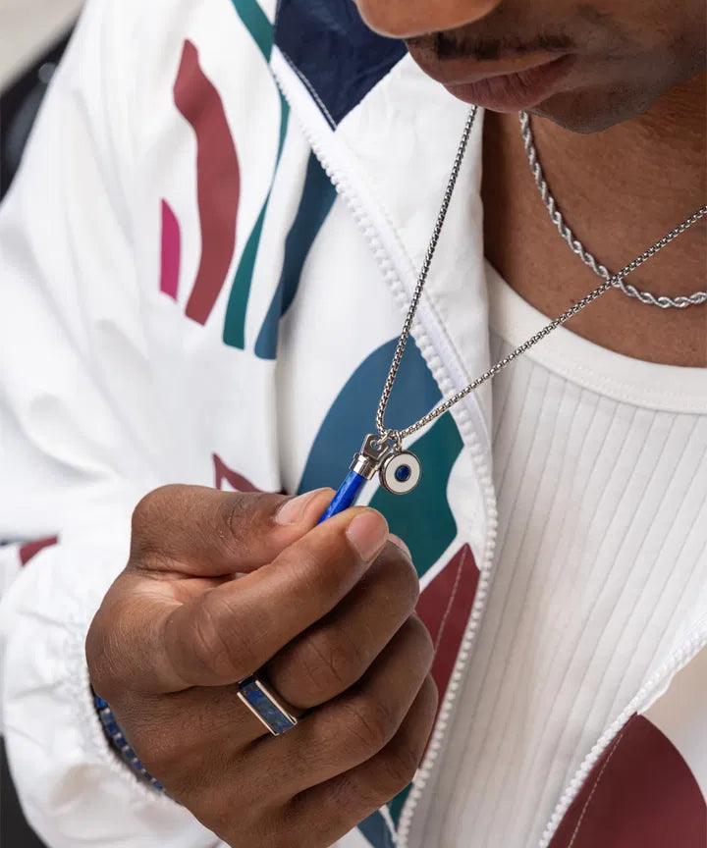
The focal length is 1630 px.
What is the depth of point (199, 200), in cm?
82.6
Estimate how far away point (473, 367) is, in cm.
73.2
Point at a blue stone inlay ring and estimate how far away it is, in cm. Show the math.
Position in the image: (265, 706)
Opposite edges: (242, 680), (287, 729)
Apparent size = sqrt((287 - 242)^2 + (729 - 680)^2) = 67 px
Real size: about 2.6 cm
Distance = focal length * real size / apparent size = 1630 * 2.6 / 67 = 63.3 cm
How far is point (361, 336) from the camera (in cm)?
77.4
